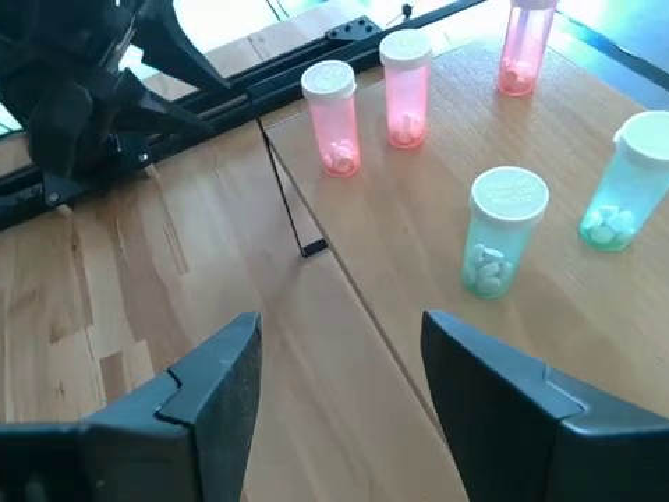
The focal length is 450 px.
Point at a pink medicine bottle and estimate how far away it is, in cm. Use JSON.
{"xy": [406, 49], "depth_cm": 22.6}
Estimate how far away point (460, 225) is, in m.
0.235
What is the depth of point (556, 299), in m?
0.204
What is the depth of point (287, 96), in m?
0.546
